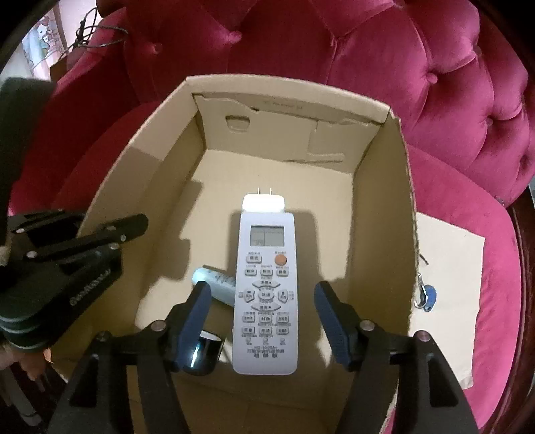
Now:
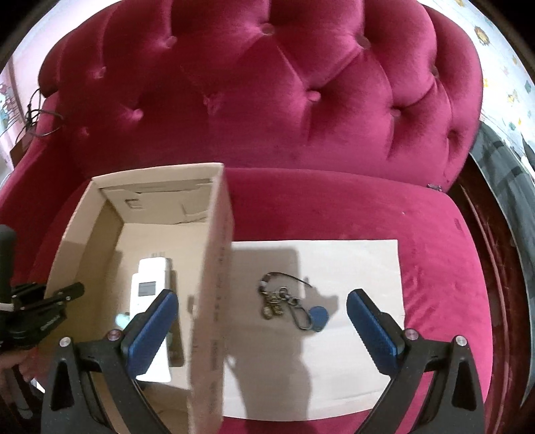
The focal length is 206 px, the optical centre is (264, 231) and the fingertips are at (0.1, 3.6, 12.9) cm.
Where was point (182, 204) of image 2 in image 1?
[310, 138]
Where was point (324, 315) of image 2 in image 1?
[434, 296]
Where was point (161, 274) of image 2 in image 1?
[288, 218]
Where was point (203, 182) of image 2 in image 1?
[356, 119]
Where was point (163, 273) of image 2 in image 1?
[291, 218]
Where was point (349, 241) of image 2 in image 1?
[453, 226]
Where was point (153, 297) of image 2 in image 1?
[278, 250]
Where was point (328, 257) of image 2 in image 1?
[439, 236]
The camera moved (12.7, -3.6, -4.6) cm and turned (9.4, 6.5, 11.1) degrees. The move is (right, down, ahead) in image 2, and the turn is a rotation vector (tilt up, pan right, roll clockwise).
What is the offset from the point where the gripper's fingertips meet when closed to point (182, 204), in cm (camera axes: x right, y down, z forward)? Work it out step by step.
Match in image 1: (310, 138)
Lens distortion: too large to triangulate
Estimated depth ≈ 27.6 cm
Right of the camera ≈ -11.7 cm
Down from the camera ≈ -3.9 cm
Offset = (right, down, depth) - fingertips = (-11.7, -3.9, 27.6) - (0.1, 3.6, 12.9) = (-11.8, -7.5, 14.7) cm
Between the fingers? no
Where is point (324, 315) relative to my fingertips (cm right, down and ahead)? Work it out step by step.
Match in image 1: (434, 296)
Lens distortion: too large to triangulate
Estimated depth ≈ 23.8 cm
Right of the camera ≈ 7.7 cm
Down from the camera ≈ 10.7 cm
Offset = (right, down, depth) - fingertips = (7.7, 10.7, 23.8) - (0.1, 3.6, 12.9) = (7.6, 7.1, 10.9) cm
Between the fingers? no
